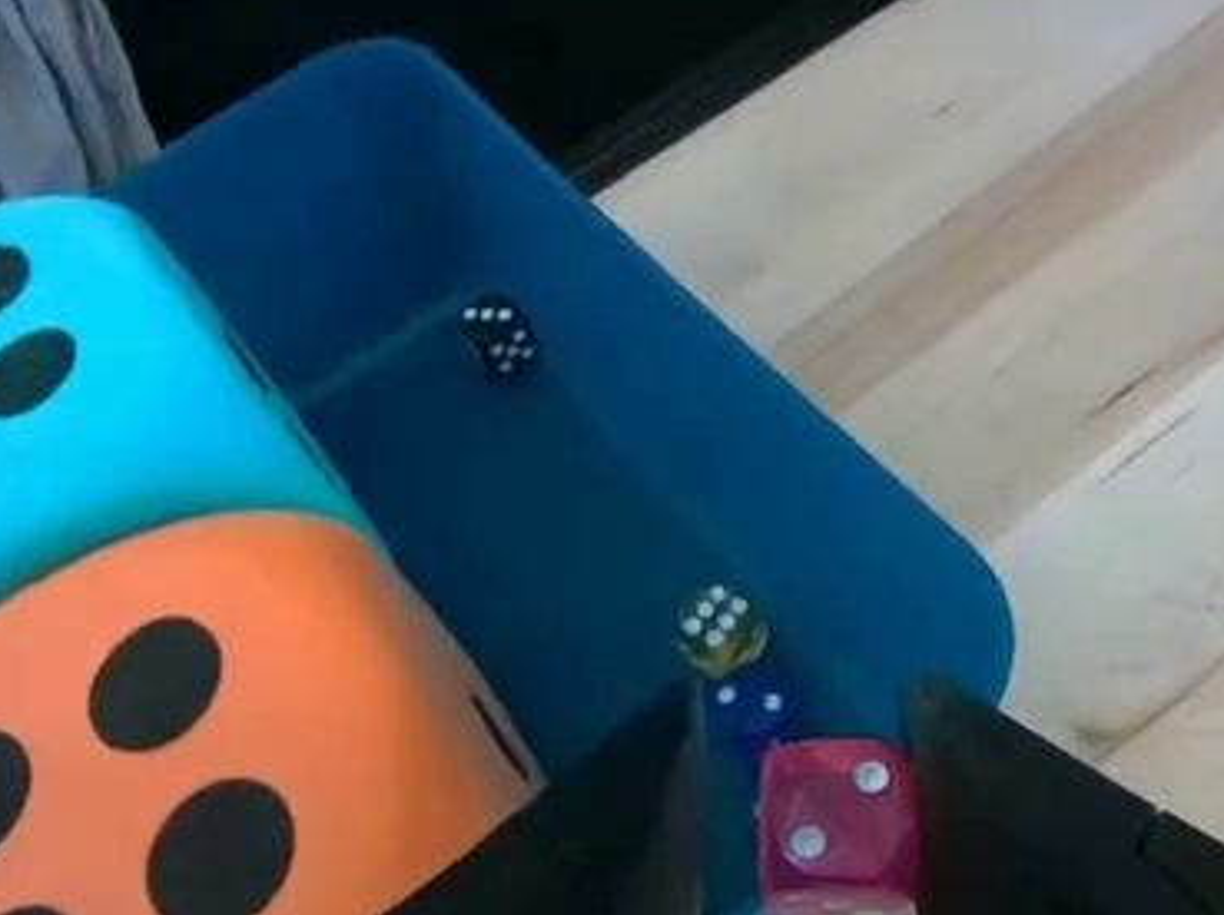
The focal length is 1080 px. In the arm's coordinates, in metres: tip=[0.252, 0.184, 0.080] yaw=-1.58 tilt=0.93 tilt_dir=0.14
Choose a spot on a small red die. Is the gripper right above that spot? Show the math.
Small red die: at (837, 780)
Going straight down, the gripper lands at: (820, 738)
Gap right in the image: about 0.002 m
Gap up in the image: about -0.007 m
Image right, in the arm's axes = (cos(yaw), sin(yaw)) = (cos(-1.58), sin(-1.58)) = (-0.009, -1.000)
Image up, in the arm's axes = (-sin(yaw), cos(yaw)) = (1.000, -0.009)
Move = gap right * image right + gap up * image up = 0.002 * (-0.009, -1.000) + (-0.007) * (1.000, -0.009) = (-0.007, -0.002) m
New position = tip + move = (0.252, 0.184) + (-0.007, -0.002) = (0.245, 0.182) m
Distance to move = sqrt((-0.007)^2 + (-0.002)^2) = 0.007 m
Lined up (within 0.02 m)? 0.007 < 0.02, so yes
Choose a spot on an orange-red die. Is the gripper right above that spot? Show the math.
Orange-red die: at (197, 754)
Going straight down, the gripper lands at: (820, 738)
Gap right in the image: about -0.073 m
Gap up in the image: about 0.004 m
Image right, in the arm's axes = (cos(yaw), sin(yaw)) = (cos(-1.58), sin(-1.58)) = (-0.009, -1.000)
Image up, in the arm's axes = (-sin(yaw), cos(yaw)) = (1.000, -0.009)
Move = gap right * image right + gap up * image up = -0.073 * (-0.009, -1.000) + 0.004 * (1.000, -0.009) = (0.005, 0.073) m
New position = tip + move = (0.252, 0.184) + (0.005, 0.073) = (0.257, 0.257) m
Distance to move = sqrt(0.005^2 + 0.073^2) = 0.073 m
Lined up (within 0.02 m)? 0.073 >= 0.02, so no
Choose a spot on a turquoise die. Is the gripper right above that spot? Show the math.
Turquoise die: at (4, 406)
Going straight down, the gripper lands at: (820, 738)
Gap right in the image: about -0.118 m
Gap up in the image: about 0.060 m
Image right, in the arm's axes = (cos(yaw), sin(yaw)) = (cos(-1.58), sin(-1.58)) = (-0.009, -1.000)
Image up, in the arm's axes = (-sin(yaw), cos(yaw)) = (1.000, -0.009)
Move = gap right * image right + gap up * image up = -0.118 * (-0.009, -1.000) + 0.060 * (1.000, -0.009) = (0.061, 0.117) m
New position = tip + move = (0.252, 0.184) + (0.061, 0.117) = (0.313, 0.301) m
Distance to move = sqrt(0.061^2 + 0.117^2) = 0.132 m
Lined up (within 0.02 m)? 0.132 >= 0.02, so no
